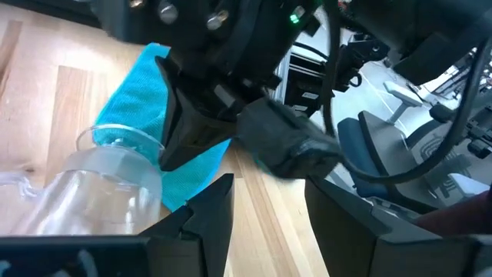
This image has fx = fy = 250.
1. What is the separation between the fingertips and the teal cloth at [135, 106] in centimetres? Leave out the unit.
20.8
